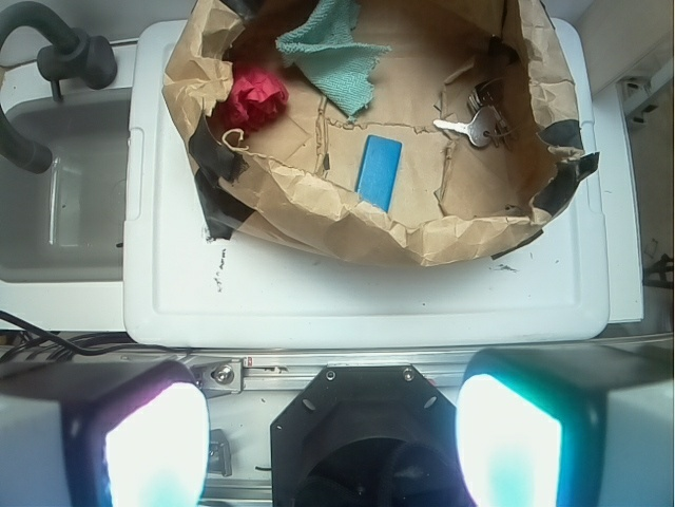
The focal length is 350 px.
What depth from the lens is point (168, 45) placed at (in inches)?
11.44

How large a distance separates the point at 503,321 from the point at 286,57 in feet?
0.892

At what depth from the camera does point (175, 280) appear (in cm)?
28.1

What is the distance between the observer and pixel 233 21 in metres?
0.210

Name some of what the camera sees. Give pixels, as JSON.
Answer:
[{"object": "grey sink", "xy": [58, 190]}]

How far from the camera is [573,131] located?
185mm

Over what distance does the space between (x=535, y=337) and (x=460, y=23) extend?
10.57 inches

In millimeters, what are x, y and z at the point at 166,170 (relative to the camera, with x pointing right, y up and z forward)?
(-129, 73, 286)

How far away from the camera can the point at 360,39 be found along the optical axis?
0.292 metres

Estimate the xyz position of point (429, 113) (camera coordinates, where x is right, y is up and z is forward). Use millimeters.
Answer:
(94, 125, 295)

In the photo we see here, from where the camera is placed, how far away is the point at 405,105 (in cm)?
29.6

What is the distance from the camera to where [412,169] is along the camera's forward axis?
0.957ft

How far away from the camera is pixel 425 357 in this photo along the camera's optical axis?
0.278 metres

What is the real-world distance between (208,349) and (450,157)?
25.6cm

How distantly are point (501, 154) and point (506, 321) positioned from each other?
0.140m
